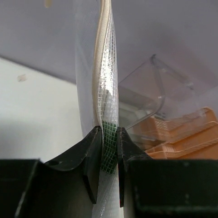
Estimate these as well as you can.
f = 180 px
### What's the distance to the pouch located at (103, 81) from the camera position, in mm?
around 137mm

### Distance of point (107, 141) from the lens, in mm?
around 136mm

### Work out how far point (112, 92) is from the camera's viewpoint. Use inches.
around 5.6in

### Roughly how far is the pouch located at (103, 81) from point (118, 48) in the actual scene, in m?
around 0.511m

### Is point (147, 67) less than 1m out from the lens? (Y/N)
Y

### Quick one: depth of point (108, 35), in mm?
around 135mm

